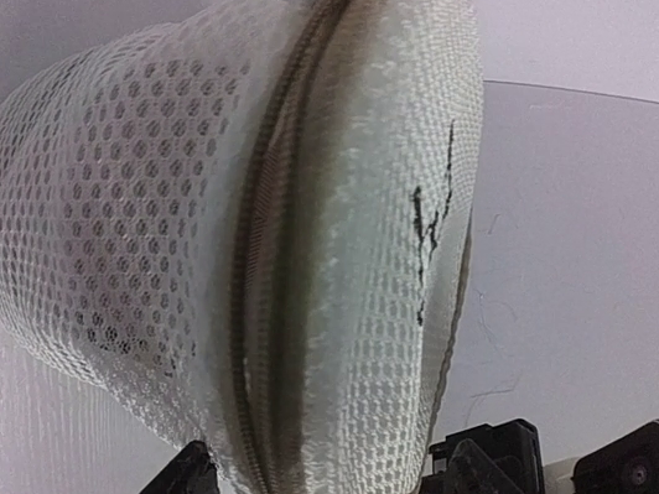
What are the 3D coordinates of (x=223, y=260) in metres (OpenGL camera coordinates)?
(-0.018, -0.002, -0.069)

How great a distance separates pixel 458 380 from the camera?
79.0cm

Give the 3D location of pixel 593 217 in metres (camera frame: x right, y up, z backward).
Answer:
(0.505, 0.057, -0.700)

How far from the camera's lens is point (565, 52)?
24.22 inches

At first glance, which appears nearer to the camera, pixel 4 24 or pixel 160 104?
pixel 160 104

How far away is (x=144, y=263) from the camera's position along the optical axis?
0.082 m

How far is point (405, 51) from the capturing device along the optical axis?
7.0 cm

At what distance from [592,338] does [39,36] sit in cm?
86.9

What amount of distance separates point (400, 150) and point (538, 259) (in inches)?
30.64

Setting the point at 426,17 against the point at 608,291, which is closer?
the point at 426,17

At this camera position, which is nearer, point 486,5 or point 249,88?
point 249,88

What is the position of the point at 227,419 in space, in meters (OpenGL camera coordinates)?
(-0.018, -0.031, -0.071)

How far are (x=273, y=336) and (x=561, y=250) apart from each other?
2.618 feet

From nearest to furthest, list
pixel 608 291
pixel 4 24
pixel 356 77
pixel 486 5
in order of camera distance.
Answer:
pixel 356 77 < pixel 4 24 < pixel 486 5 < pixel 608 291

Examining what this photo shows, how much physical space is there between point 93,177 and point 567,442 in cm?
88.5

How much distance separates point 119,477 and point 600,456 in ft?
0.854

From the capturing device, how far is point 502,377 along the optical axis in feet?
2.473

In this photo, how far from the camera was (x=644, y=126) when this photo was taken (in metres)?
0.657

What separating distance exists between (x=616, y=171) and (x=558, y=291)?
0.870 ft

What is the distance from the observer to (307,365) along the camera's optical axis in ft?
0.220

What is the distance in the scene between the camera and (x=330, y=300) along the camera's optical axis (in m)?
0.065

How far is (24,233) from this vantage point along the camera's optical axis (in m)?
0.100

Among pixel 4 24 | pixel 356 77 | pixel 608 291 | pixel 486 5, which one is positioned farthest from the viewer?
pixel 608 291
